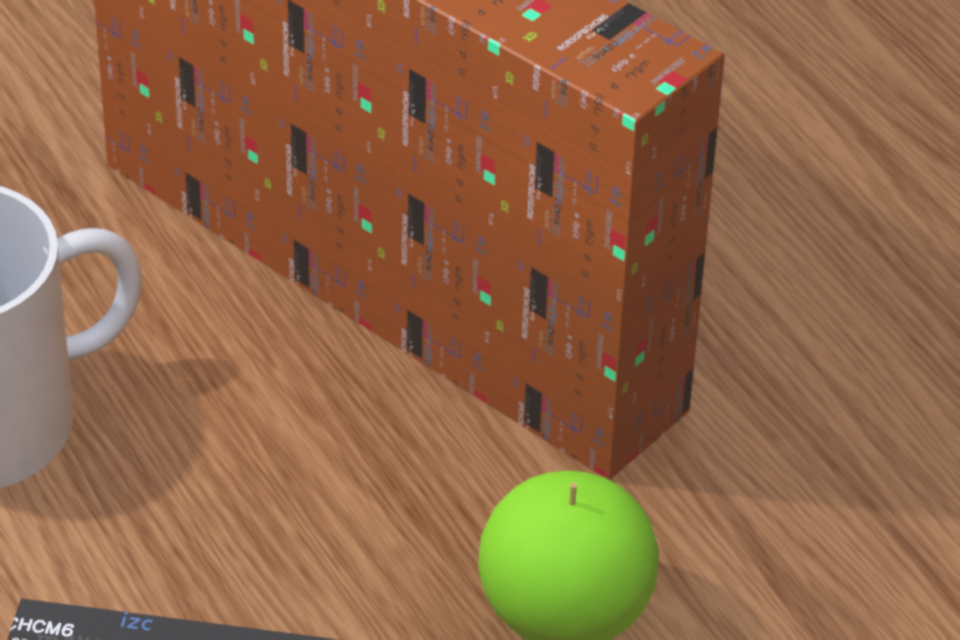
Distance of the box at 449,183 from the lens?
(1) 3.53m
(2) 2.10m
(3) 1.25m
3
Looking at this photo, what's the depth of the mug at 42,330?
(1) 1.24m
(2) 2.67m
1
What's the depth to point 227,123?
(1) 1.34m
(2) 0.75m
1
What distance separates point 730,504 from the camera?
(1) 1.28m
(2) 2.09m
1
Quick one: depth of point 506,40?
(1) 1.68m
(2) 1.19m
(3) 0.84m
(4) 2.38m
2
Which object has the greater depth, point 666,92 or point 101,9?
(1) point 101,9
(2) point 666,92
1
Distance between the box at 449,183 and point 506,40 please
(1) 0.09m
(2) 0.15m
1
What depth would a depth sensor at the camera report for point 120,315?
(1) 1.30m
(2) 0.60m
1
